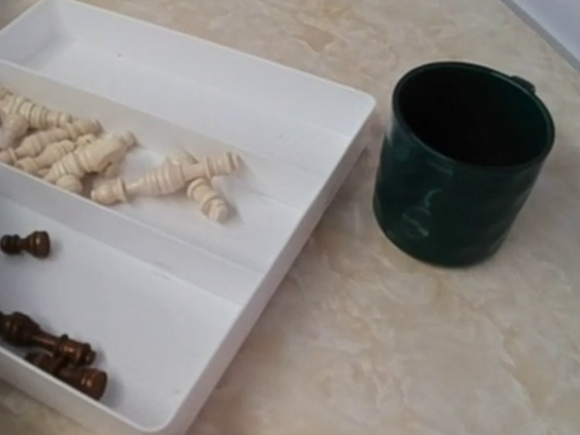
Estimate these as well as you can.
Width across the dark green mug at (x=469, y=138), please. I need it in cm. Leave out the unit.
8.2
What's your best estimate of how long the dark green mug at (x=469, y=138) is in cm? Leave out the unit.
11.5
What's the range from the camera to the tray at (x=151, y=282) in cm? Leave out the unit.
38.9
